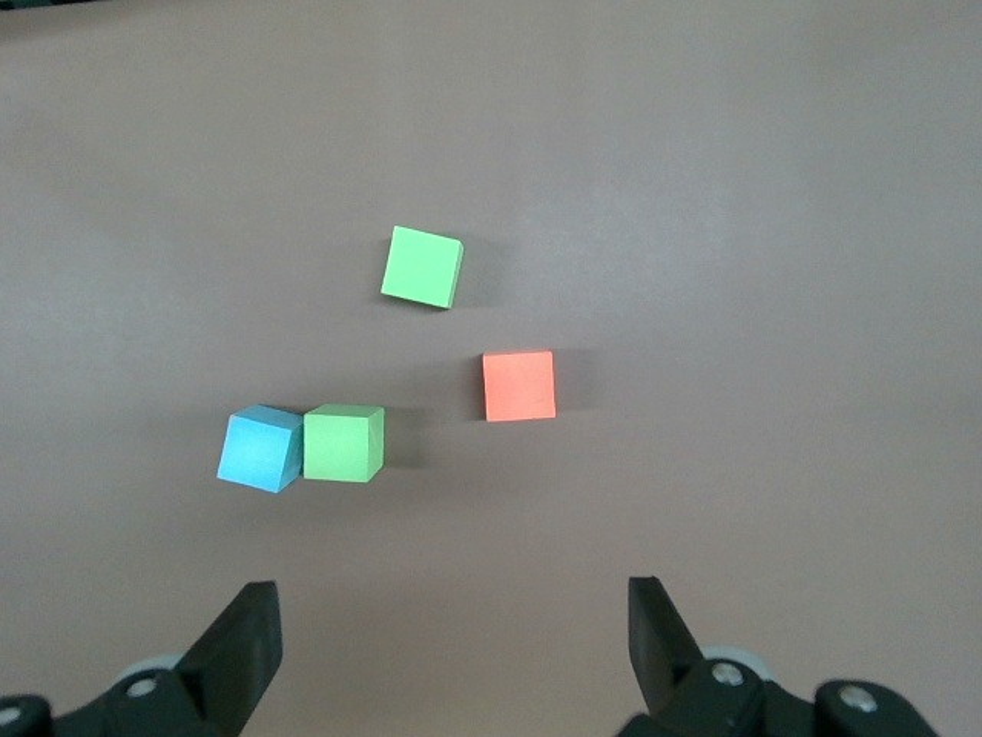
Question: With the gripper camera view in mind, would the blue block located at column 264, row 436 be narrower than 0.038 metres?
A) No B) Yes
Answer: A) No

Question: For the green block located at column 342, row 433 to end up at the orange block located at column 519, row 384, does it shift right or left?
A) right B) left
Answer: A) right

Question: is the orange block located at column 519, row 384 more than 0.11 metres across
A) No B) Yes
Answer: A) No

